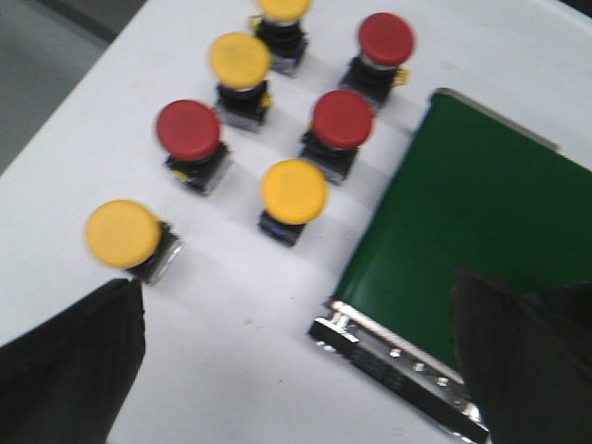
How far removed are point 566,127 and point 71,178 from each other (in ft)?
1.243

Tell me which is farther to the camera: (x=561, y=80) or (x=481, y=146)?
(x=561, y=80)

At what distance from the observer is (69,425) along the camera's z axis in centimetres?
7.2

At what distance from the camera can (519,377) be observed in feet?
0.260

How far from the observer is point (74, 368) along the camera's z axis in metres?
0.072

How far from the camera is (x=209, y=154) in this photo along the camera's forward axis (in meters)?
0.260

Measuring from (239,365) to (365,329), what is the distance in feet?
0.327

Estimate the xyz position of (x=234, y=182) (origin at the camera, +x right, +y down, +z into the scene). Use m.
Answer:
(-0.046, -0.014, 0.331)

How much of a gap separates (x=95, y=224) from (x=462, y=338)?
20.2cm

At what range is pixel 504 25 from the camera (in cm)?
38.8

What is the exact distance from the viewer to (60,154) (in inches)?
12.82

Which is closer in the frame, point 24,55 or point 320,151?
point 320,151

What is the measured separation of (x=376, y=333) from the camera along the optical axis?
0.243m

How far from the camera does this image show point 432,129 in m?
0.281

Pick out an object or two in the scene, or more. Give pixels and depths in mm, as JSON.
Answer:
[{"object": "green belt", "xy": [482, 203], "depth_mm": 269}]

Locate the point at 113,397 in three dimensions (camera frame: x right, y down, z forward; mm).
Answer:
(-34, 36, 85)

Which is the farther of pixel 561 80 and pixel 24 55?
pixel 24 55

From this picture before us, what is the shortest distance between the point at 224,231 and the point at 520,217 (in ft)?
0.624
